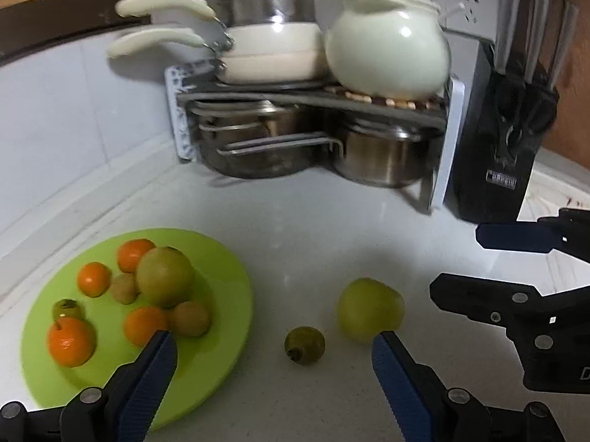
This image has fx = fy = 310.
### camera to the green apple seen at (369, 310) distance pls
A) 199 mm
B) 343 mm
A)

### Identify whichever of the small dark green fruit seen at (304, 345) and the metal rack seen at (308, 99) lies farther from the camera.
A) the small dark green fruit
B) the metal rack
B)

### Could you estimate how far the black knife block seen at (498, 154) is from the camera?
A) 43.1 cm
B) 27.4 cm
B)

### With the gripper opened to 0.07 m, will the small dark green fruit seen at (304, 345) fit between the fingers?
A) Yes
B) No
A)

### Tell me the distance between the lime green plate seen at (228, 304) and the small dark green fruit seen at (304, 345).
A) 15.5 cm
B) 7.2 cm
B)

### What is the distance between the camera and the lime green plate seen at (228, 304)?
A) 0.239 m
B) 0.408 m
A)

